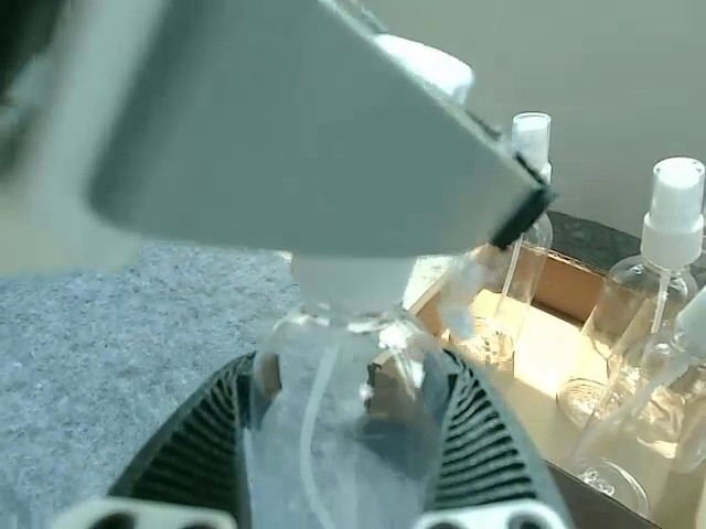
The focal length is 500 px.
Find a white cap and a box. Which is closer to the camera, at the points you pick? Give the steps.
White cap: pixel (673, 226), depth ~ 20.4 cm
Box: pixel (569, 287), depth ~ 33.2 cm
Compare the depths: 20.4 < 33.2
Closer to the camera: white cap
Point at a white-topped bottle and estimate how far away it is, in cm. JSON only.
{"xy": [513, 270], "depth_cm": 28.2}
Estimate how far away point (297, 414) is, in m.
0.106
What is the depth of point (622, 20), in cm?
36.6
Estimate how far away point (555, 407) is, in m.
0.277
